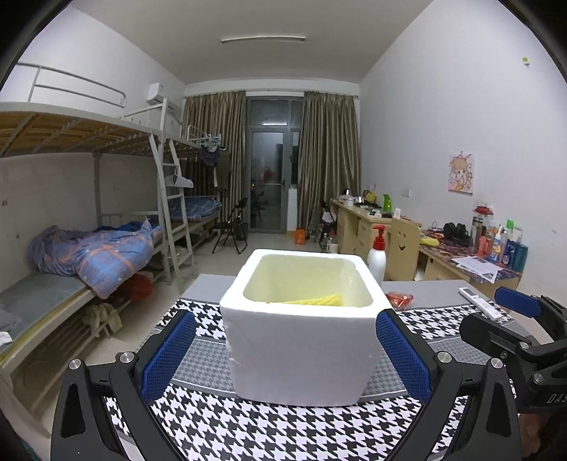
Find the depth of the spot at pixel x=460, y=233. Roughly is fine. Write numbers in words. One hundred thirteen centimetres.
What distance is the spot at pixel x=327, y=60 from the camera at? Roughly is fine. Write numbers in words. Two hundred fifty-six centimetres.
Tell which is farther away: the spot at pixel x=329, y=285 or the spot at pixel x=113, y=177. The spot at pixel x=113, y=177.
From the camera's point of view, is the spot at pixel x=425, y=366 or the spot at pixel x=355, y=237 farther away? The spot at pixel x=355, y=237.
